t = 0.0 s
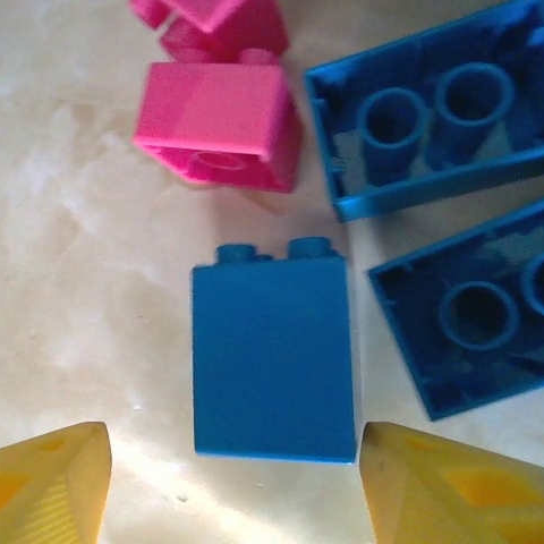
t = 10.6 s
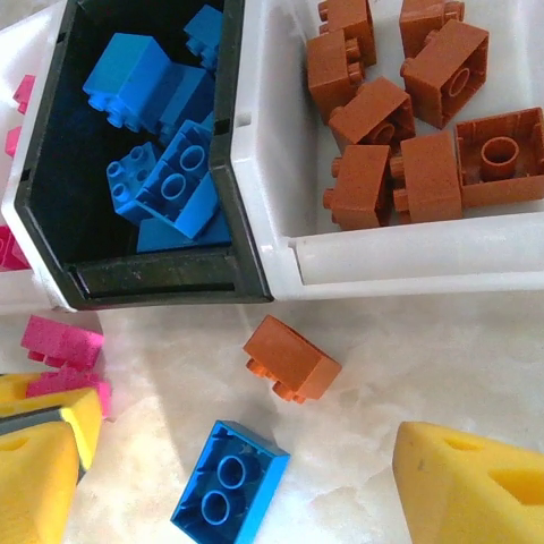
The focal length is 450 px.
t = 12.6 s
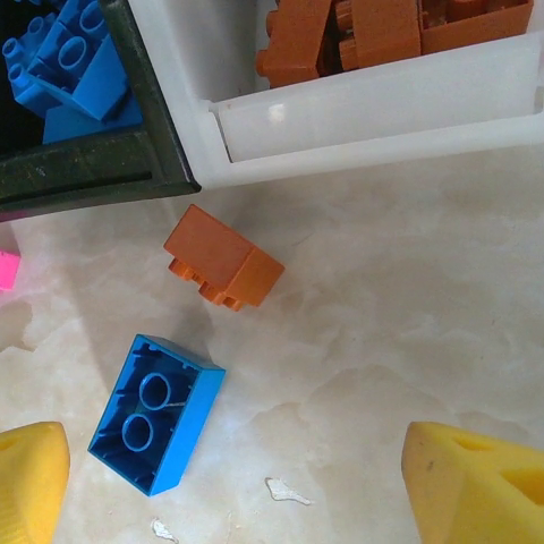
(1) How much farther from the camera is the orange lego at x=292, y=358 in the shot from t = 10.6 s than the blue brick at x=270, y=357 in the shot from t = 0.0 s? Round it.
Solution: 4 in
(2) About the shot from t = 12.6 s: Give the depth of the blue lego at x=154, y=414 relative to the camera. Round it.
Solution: 6 in
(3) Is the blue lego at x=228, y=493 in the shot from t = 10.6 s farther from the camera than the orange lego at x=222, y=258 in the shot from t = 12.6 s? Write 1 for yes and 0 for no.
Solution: 1
